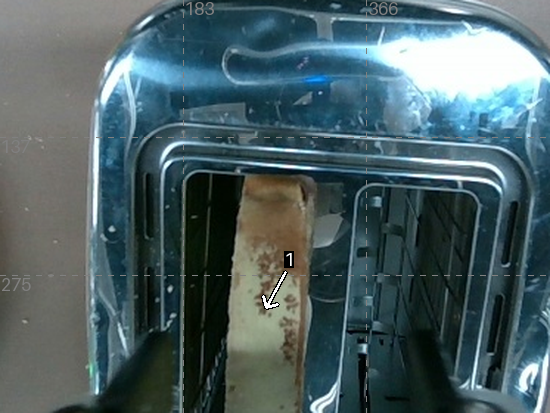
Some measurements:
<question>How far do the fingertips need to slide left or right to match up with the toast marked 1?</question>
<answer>Left 0.4 centimetres.</answer>
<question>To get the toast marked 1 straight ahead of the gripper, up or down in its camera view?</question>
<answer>Up.</answer>
